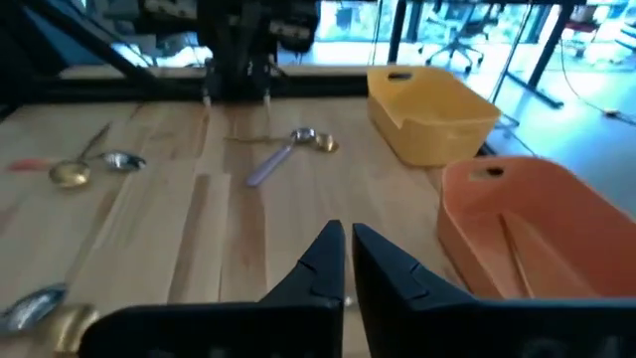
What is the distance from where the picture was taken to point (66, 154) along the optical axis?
0.44m

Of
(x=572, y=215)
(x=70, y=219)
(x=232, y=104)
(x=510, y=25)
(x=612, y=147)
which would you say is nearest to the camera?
(x=572, y=215)

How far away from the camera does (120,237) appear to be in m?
0.34

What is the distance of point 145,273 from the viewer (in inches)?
12.02

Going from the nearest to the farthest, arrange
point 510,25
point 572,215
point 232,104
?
point 572,215 < point 232,104 < point 510,25

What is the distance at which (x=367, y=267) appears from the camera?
3.21 inches

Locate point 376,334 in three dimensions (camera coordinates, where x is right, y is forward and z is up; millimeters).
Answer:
(12, 77, -38)

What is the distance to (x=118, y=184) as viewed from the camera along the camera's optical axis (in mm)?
402

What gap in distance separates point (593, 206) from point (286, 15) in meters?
0.37

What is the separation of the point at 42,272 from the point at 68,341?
0.09 meters

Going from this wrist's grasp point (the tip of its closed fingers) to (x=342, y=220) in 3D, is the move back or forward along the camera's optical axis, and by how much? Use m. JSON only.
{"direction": "forward", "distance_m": 0.266}

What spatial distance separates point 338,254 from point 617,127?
3.24 m

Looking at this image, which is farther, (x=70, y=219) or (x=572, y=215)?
(x=70, y=219)

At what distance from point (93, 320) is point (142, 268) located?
5.6 cm

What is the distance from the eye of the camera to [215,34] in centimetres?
35.1

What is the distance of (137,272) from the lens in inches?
12.04

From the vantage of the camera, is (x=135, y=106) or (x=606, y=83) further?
(x=606, y=83)

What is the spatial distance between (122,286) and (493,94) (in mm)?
3034

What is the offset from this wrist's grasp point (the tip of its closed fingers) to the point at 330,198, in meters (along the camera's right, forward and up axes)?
(-0.003, 0.294, -0.006)

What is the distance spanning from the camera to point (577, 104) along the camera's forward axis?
106.57 inches

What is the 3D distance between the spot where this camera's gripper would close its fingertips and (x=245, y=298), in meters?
0.22

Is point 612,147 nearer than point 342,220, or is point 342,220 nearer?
point 342,220

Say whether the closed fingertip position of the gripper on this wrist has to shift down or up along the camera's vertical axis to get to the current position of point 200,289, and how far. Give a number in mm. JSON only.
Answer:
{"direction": "down", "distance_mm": 85}

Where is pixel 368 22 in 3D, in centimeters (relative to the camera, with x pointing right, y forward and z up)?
(45.5, 330.5, 161.4)

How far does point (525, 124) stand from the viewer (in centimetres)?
241.3

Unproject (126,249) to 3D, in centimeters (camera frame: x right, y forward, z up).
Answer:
(-20.3, 32.7, -7.2)

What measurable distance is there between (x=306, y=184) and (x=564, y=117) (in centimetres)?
288.1
